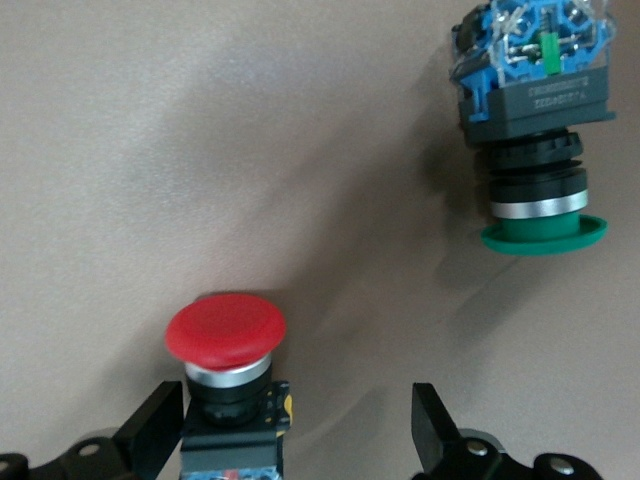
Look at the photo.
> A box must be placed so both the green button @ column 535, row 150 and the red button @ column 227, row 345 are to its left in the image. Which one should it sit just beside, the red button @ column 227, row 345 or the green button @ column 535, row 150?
the green button
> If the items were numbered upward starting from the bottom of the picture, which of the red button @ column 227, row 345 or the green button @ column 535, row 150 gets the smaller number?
the red button
